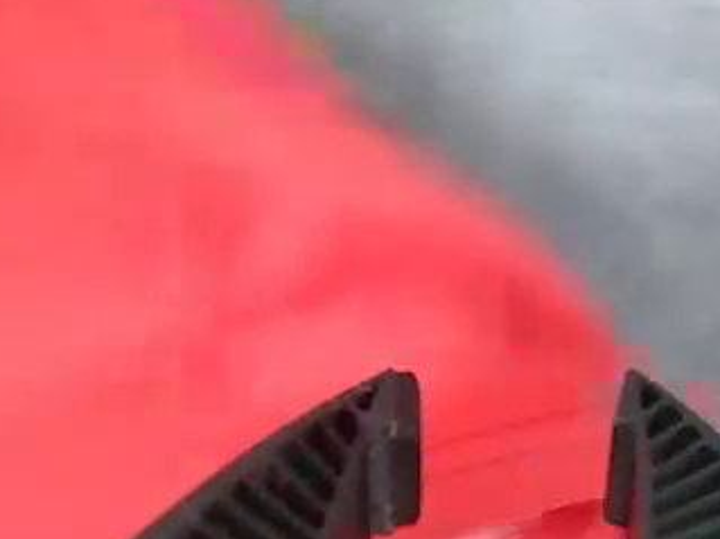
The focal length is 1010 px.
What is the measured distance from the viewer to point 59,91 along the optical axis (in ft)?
0.58

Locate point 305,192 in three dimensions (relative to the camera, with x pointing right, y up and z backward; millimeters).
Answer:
(-9, 14, -181)

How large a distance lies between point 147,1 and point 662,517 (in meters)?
0.12

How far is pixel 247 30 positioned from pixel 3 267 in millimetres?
56

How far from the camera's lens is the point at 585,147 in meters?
0.19

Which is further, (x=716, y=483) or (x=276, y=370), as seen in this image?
(x=276, y=370)

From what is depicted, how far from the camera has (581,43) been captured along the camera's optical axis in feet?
0.60

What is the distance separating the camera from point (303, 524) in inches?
4.10

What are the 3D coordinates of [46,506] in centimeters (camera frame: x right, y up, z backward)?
(-5.1, -3.9, -17.9)

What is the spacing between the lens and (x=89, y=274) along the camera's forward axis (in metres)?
0.18

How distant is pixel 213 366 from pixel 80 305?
0.078 feet

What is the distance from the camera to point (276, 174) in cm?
18.1

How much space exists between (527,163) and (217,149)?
0.182 feet

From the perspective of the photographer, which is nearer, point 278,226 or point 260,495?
point 260,495

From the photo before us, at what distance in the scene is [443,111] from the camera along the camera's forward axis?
18.3 centimetres

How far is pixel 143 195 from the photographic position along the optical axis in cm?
17.8

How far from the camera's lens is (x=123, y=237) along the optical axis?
6.96 inches

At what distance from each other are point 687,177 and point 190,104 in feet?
0.30

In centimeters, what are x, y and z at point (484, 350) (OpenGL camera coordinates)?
(2.3, -1.5, -18.7)

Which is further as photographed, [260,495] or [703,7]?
[703,7]

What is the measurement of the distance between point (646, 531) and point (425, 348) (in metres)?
0.09
